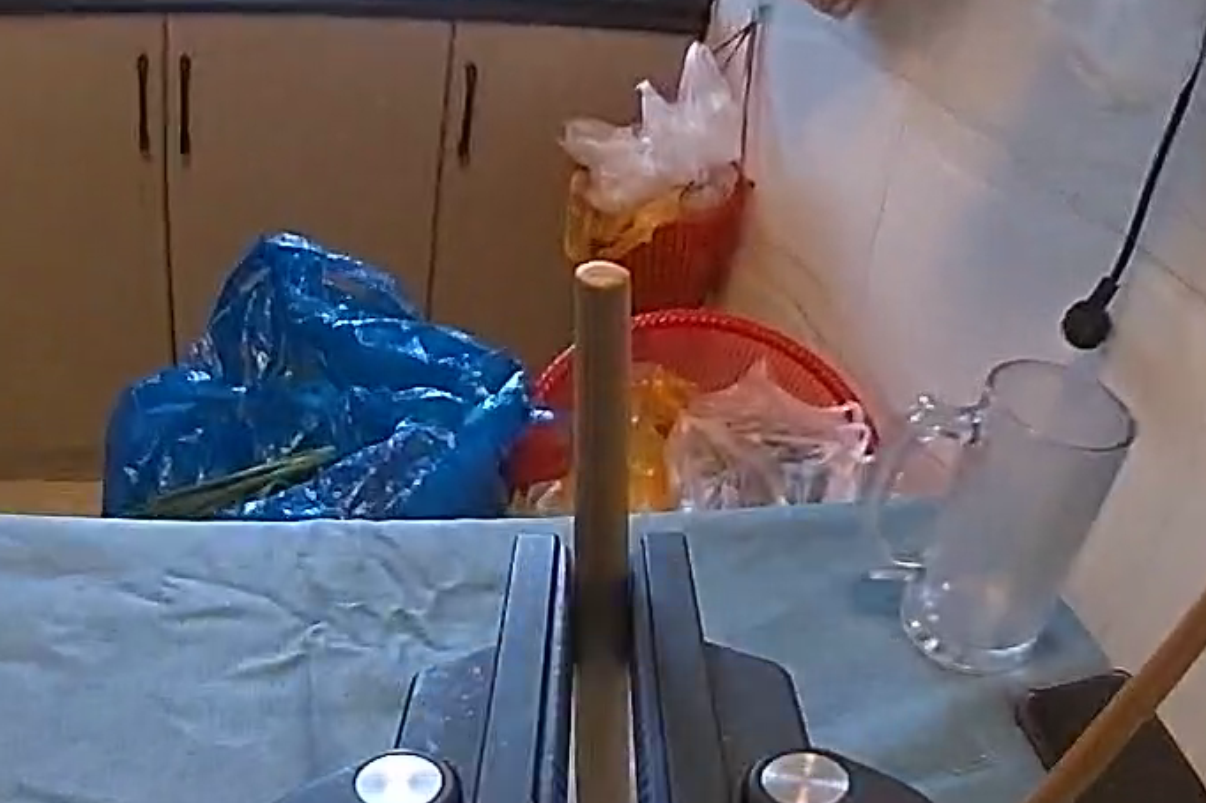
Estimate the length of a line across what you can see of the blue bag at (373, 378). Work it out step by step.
Actual span ≈ 28.8 cm
Opposite edges: (150, 376), (525, 380)
Span in pixels = √((525 - 150)² + (380 - 376)²) = 375 px
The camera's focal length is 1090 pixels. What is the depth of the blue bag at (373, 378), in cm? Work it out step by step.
Distance from the camera = focal length · actual span / span in pixels = 1090 · 28.8 / 375 = 83.7 cm
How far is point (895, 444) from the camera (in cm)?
51.3
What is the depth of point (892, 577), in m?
0.569
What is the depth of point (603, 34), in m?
1.406
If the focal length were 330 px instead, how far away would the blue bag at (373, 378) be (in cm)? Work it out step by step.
Distance from the camera = focal length · actual span / span in pixels = 330 · 28.8 / 375 = 25.3 cm
